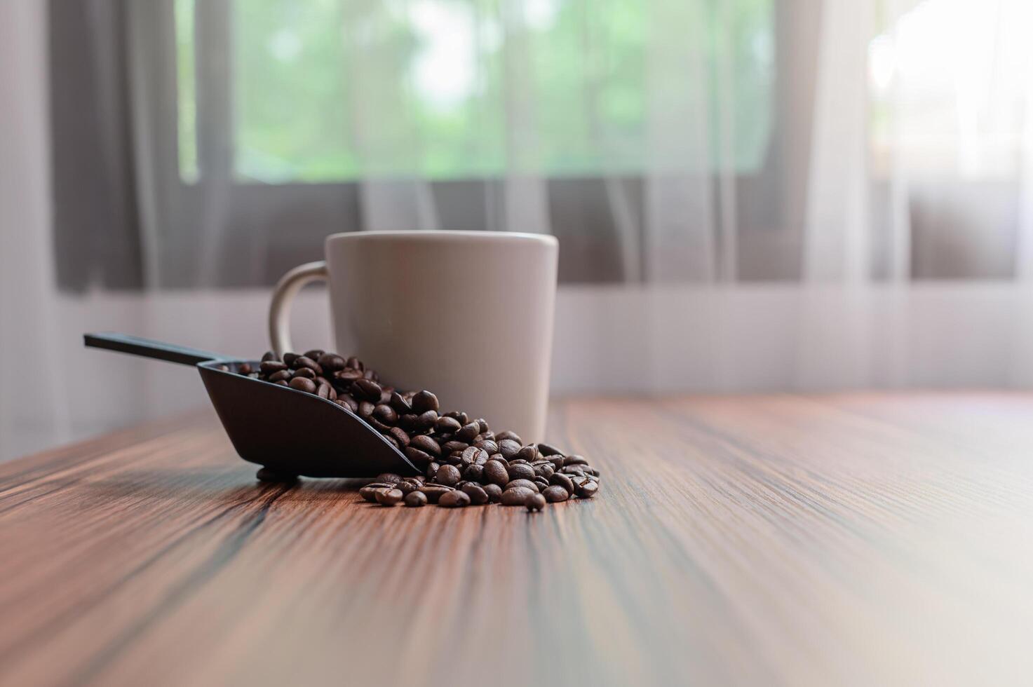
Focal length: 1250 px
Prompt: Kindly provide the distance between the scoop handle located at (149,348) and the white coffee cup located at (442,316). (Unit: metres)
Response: 0.109 m

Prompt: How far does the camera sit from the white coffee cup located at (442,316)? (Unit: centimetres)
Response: 45.0 cm

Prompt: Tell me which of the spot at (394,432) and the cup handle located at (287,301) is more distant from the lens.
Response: the cup handle located at (287,301)

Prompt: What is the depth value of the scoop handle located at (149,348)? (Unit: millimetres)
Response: 457 mm

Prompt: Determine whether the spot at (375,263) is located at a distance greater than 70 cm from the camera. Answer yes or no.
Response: no

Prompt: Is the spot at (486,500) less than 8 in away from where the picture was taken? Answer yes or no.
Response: no

